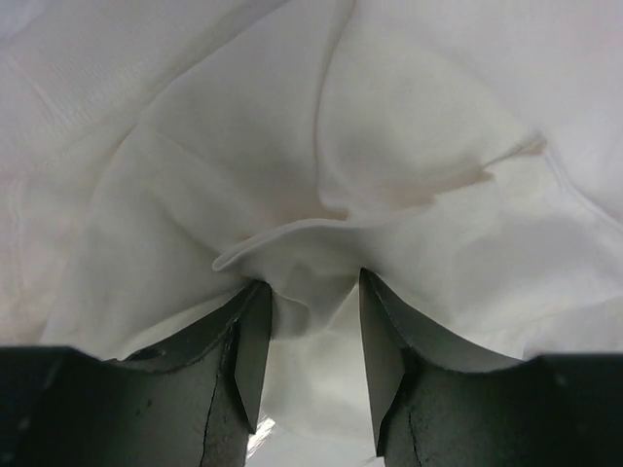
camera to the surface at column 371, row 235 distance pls The depth is 15 cm.
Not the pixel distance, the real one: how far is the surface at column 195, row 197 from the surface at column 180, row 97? It's about 3 cm.
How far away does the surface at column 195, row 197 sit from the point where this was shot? The depth is 12 cm.
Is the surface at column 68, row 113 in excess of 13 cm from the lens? No
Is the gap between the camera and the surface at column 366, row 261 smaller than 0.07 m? No
